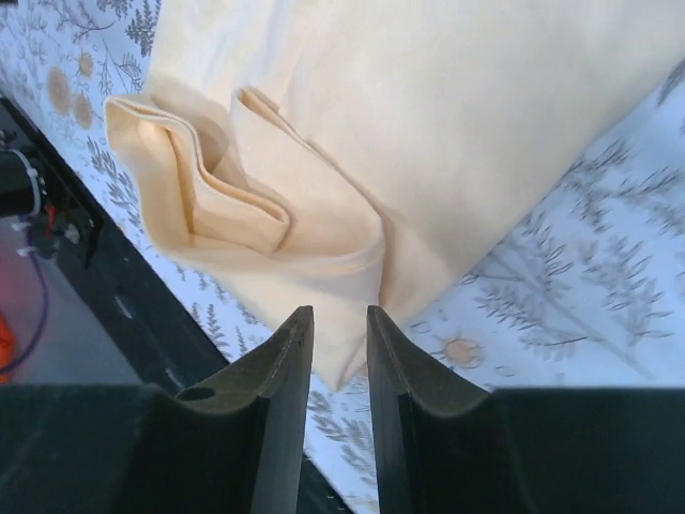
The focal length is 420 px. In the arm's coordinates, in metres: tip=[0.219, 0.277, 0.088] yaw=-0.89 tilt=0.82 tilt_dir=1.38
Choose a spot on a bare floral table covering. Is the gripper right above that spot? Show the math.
Bare floral table covering: pixel (576, 300)
Where the gripper would land: (427, 265)
Error right in the picture ≈ 0.067 m
Error up in the picture ≈ -0.005 m
Picture right, in the arm's axes = (cos(yaw), sin(yaw)) = (cos(-0.89), sin(-0.89)) = (0.629, -0.777)
Picture up, in the arm's axes = (-sin(yaw), cos(yaw)) = (0.777, 0.629)
Move = error right × picture right + error up × picture up = 0.067 × (0.629, -0.777) + (-0.005) × (0.777, 0.629) = (0.038, -0.055) m
New position = tip + move = (0.219, 0.277) + (0.038, -0.055) = (0.257, 0.222) m
Distance to move = √(0.038² + (-0.055)²) = 0.067 m
Lined up (within 0.02 m)? 0.067 ≥ 0.02, so no
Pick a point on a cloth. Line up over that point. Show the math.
Cloth: pixel (329, 155)
Where the gripper would land: (427, 265)
Error right in the picture ≈ -0.057 m
Error up in the picture ≈ 0.052 m
Picture right, in the arm's axes = (cos(yaw), sin(yaw)) = (cos(-0.89), sin(-0.89)) = (0.629, -0.777)
Picture up, in the arm's axes = (-sin(yaw), cos(yaw)) = (0.777, 0.629)
Move = error right × picture right + error up × picture up = -0.057 × (0.629, -0.777) + 0.052 × (0.777, 0.629) = (0.005, 0.077) m
New position = tip + move = (0.219, 0.277) + (0.005, 0.077) = (0.224, 0.354) m
Distance to move = √(0.005² + 0.077²) = 0.077 m
Lined up before moving (within 0.02 m)? 0.077 ≥ 0.02, so no
